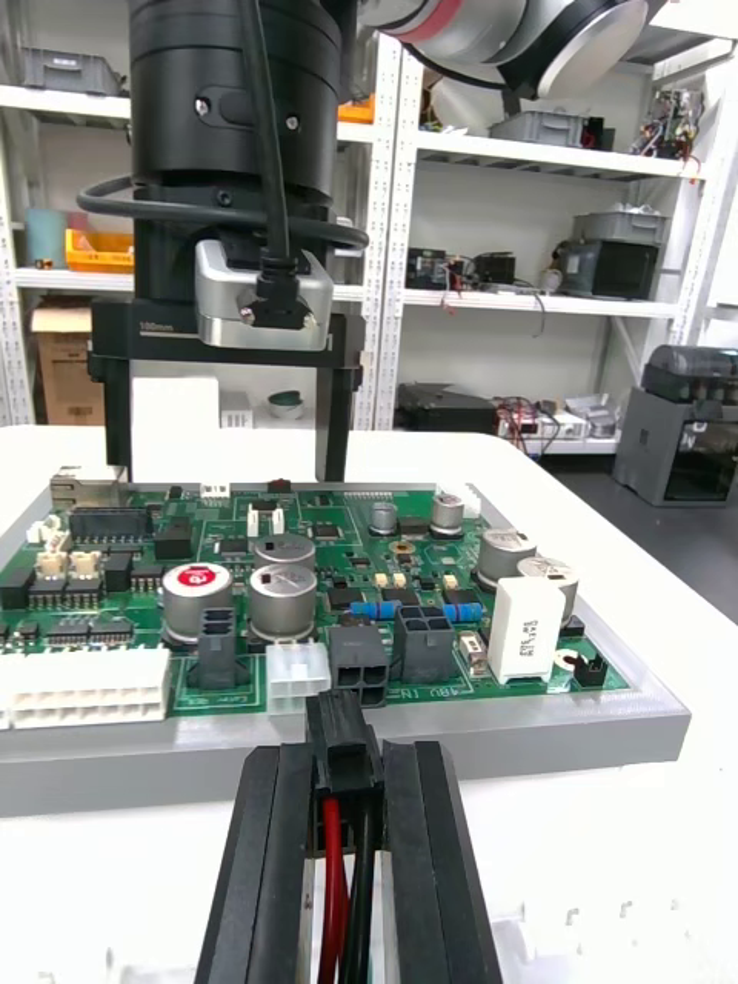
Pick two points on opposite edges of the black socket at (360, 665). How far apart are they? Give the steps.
True size ≈ 1.4 cm
Edge pixels: (331, 665), (388, 665)
Apparent size = 388 - 331 = 57 px
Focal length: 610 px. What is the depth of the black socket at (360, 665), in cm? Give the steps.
Depth = focal length * true size / apparent size = 610 * 1.4 / 57 = 15.0 cm
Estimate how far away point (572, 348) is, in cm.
307.8
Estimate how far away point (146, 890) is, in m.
0.19
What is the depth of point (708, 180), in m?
2.67
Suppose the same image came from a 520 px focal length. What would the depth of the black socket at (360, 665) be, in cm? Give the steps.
Depth = focal length * true size / apparent size = 520 * 1.4 / 57 = 12.8 cm
